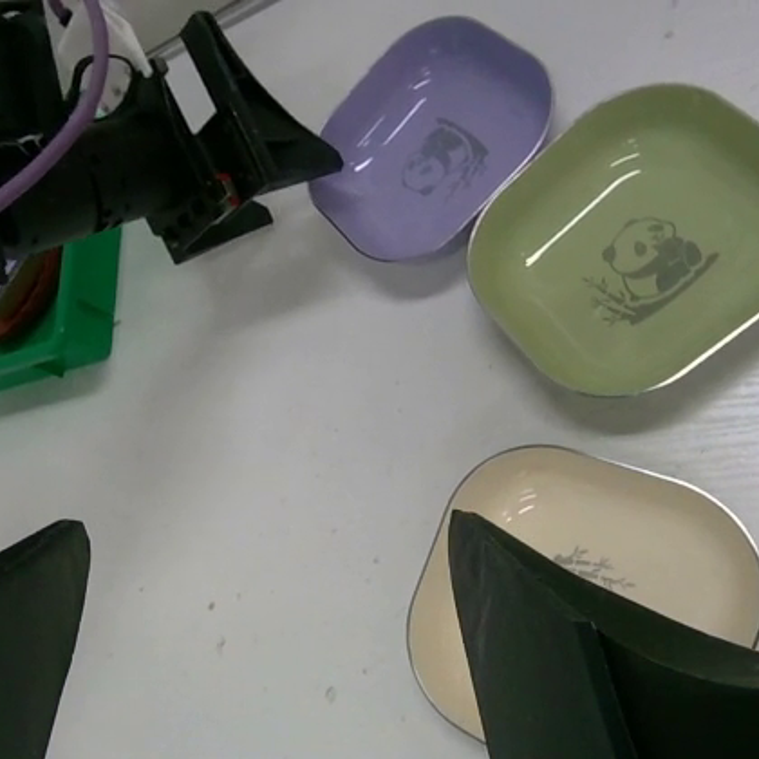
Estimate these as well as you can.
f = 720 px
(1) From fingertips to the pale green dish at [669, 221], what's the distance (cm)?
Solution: 31.8
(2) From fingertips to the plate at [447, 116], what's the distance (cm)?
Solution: 39.4
